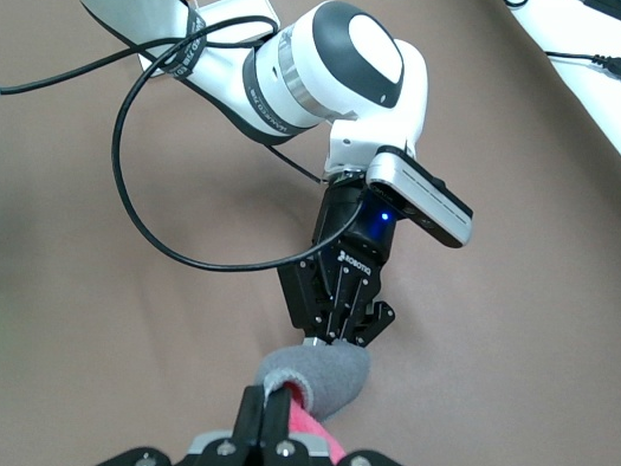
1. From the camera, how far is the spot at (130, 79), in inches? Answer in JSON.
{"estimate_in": 30.3}
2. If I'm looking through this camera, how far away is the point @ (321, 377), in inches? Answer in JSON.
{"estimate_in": 8.8}
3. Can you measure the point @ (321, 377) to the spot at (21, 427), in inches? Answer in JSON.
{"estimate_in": 20.0}
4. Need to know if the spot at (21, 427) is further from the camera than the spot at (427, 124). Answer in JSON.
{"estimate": false}
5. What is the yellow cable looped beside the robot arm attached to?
The cable is black, not yellow; it runs to the arm's gripper.
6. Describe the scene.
A white robot arm with dark bands reaches over a plain brownish surface, with a black cable looping around it. Its black gripper meets a soft grey item with a pink or red part, and another black gripper is at the bottom edge. Part of a white surface with black cables shows in the top right corner.
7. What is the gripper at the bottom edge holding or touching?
It appears to be gripping a soft grey fabric-like item with a pink or red part.
